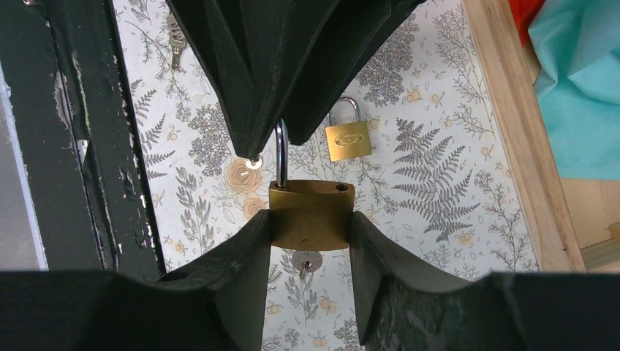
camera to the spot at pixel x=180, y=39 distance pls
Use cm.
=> The spot at pixel x=180, y=39 sits about 36 centimeters away.
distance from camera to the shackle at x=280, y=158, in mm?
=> 131 millimeters from the camera.
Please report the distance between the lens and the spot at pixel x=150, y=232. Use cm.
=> Its depth is about 36 centimeters.
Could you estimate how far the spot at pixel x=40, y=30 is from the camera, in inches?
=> The depth is 14 inches.
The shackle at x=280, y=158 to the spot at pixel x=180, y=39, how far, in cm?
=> Around 30 centimeters.
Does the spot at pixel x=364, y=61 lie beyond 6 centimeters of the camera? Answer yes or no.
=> Yes.
